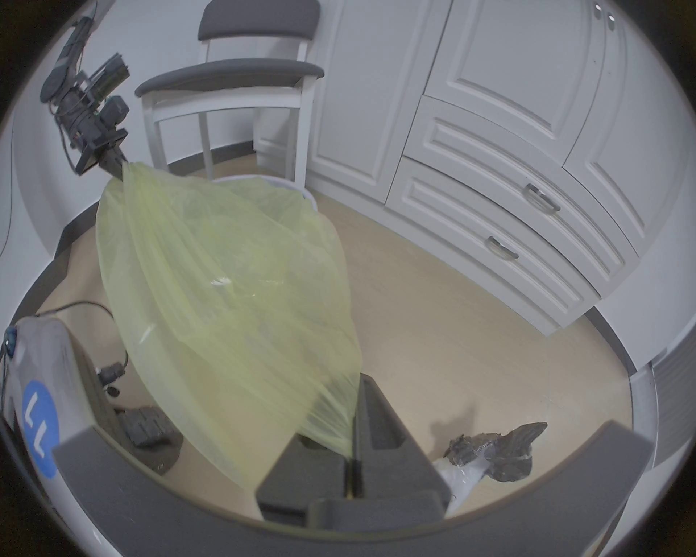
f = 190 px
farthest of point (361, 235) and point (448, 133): point (361, 235)
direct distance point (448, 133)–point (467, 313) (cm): 49.9
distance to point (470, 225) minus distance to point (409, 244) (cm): -15.6
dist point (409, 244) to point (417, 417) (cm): 52.8
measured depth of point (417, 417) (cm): 29.5
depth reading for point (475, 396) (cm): 33.3
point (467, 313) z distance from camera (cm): 48.7
